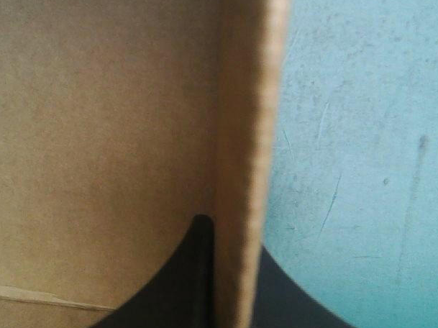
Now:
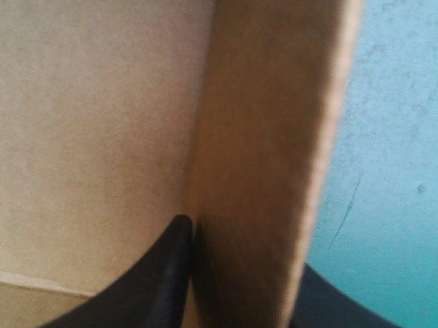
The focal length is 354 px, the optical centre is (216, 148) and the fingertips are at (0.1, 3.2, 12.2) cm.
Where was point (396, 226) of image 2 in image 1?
[370, 211]
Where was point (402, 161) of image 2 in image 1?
[370, 161]
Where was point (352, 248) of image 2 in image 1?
[338, 228]
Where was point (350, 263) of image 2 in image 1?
[338, 241]
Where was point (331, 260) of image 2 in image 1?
[323, 238]
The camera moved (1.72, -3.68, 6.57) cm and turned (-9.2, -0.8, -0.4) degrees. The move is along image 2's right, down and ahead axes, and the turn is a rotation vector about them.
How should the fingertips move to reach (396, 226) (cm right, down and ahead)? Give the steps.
Same point in image 1: (370, 211)
Lens distortion: small
Corrected for the turn = (370, 211) rotated by (9.2, 0.8, 0.4) degrees = (373, 155)
Disparity in y = 155 - 226 = -71 px
Pixels from centre = 155 - 148 = 7 px
Depth = (focal length * move down - pixels from centre * move ahead) / disparity = (354 * (-3.68) - 7 * 6.57) / (-71) = (-1302.72 - 45.99) / (-71) = -1348.71 / (-71) = 19.0 cm
Right of the camera = (x - centre x) * depth / focal length = (396 - 216) * 19.0 / 354 = 9.7 cm
Down from the camera = (y - centre y) * depth / focal length = (226 - 148) * 19.0 / 354 = 4.2 cm
From the fingertips = (right, down, depth) - fingertips = (9.7, 4.2, 19.0) - (0.1, 3.2, 12.2) = (9.6, 1.0, 6.8) cm
Between the fingers? no
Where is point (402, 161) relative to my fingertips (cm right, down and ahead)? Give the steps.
Same point in image 1: (370, 161)
Lens distortion: small
Corrected for the turn = (370, 161) rotated by (9.2, 0.8, 0.4) degrees = (377, 105)
Disparity in y = 105 - 161 = -56 px
Pixels from centre = 105 - 148 = -43 px
Depth = (focal length * move down - pixels from centre * move ahead) / disparity = (354 * (-3.68) - (-43) * 6.57) / (-56) = (-1302.72 - (-282.51)) / (-56) = -1020.21 / (-56) = 18.2 cm
Right of the camera = (x - centre x) * depth / focal length = (402 - 216) * 18.2 / 354 = 9.6 cm
Down from the camera = (y - centre y) * depth / focal length = (161 - 148) * 18.2 / 354 = 0.7 cm
From the fingertips = (right, down, depth) - fingertips = (9.6, 0.7, 18.2) - (0.1, 3.2, 12.2) = (9.5, -2.5, 6.0) cm
Between the fingers? no
